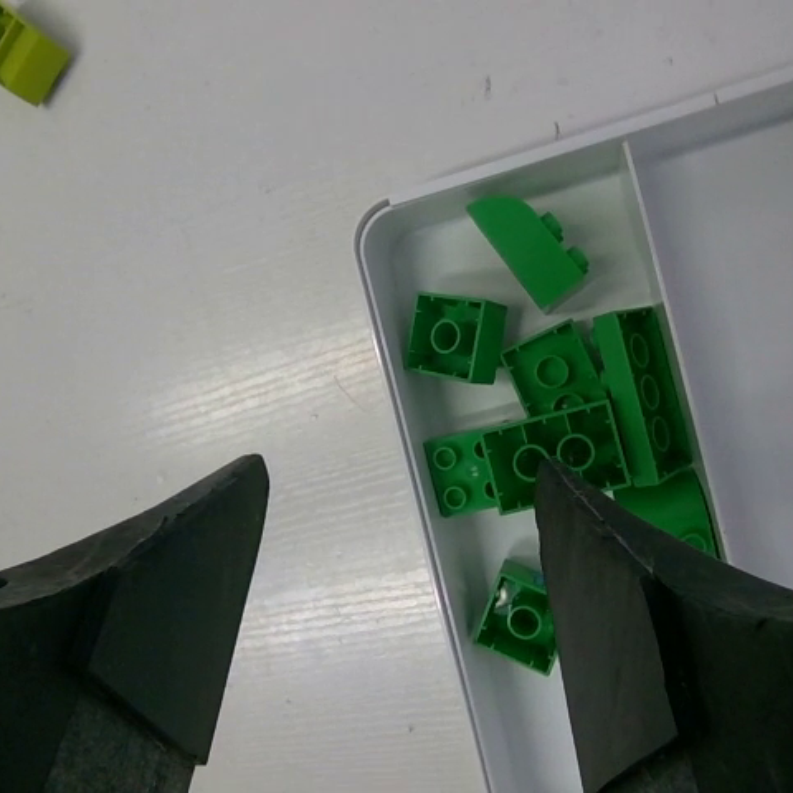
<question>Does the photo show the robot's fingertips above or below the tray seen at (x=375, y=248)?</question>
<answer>below</answer>
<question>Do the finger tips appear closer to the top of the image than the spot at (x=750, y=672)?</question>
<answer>yes</answer>
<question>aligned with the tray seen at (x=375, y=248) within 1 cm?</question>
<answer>no</answer>
